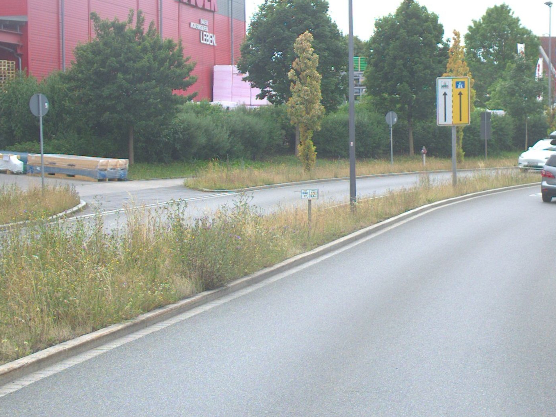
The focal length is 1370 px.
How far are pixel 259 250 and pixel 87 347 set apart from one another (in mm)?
7293

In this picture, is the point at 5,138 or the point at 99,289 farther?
the point at 5,138

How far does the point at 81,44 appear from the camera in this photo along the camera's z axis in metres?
66.2

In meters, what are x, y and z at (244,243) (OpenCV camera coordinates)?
(-0.44, 0.46, 18.10)

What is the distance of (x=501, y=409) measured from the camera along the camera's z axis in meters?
9.31

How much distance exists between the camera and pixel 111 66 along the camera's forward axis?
177 ft

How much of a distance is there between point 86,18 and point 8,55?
5.69 m

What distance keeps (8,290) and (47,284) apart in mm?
1152

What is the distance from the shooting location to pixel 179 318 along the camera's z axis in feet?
45.5

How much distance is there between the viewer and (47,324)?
12158 mm

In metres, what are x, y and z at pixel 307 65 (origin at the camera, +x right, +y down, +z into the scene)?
(1.41, -6.82, 65.80)

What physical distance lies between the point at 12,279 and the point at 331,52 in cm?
5545

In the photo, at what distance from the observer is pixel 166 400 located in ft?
31.2

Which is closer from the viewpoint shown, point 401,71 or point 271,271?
point 271,271

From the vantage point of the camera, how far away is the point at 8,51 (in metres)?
62.3

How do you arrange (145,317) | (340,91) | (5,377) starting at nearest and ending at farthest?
(5,377)
(145,317)
(340,91)

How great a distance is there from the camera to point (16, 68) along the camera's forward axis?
195 ft

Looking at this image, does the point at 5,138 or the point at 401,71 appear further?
the point at 401,71

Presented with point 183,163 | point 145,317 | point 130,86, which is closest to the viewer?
point 145,317

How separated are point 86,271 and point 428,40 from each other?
63401 millimetres

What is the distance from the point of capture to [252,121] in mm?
64022

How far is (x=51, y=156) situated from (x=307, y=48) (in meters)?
18.4

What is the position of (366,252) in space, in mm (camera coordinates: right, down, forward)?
(1491, 746, 23149)
